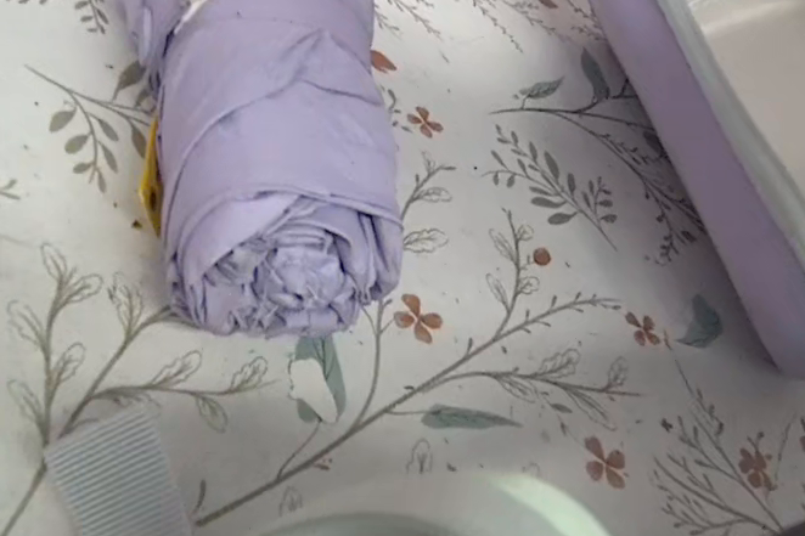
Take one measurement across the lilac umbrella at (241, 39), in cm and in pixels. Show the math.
True span ~ 5.6 cm
Endpoints: (138, 57), (373, 17)
Apparent span = sqrt((373 - 138)**2 + (57 - 17)**2) = 238 px
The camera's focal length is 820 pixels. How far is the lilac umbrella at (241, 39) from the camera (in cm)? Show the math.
Depth = focal length * true span / apparent span = 820 * 5.6 / 238 = 19.3 cm
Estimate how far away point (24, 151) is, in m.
0.19
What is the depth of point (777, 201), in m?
0.23
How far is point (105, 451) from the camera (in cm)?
15.9
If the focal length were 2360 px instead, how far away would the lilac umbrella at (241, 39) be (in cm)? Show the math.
Depth = focal length * true span / apparent span = 2360 * 5.6 / 238 = 55.5 cm
